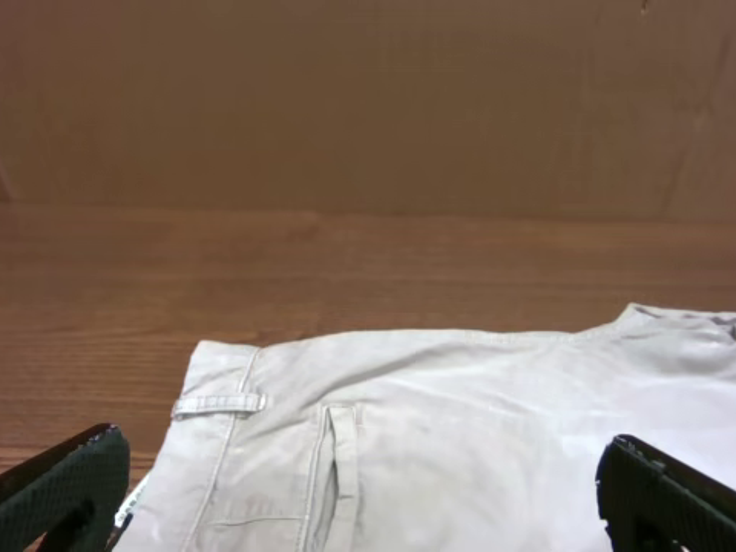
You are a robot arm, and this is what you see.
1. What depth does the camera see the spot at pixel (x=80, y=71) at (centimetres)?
I'd estimate 52.8 centimetres.
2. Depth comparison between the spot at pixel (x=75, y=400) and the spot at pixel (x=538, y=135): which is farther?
The spot at pixel (x=538, y=135) is farther.
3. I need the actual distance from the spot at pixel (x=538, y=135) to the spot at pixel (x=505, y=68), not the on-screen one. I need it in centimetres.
I get 8.6 centimetres.
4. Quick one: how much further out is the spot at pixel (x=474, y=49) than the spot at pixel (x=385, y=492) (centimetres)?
It's 27.0 centimetres farther away.
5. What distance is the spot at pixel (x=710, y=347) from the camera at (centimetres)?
35.0 centimetres from the camera.
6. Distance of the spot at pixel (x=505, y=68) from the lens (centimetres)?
Close to 52.2 centimetres.
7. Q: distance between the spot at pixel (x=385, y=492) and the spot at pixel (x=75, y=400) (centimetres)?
approx 22.1 centimetres
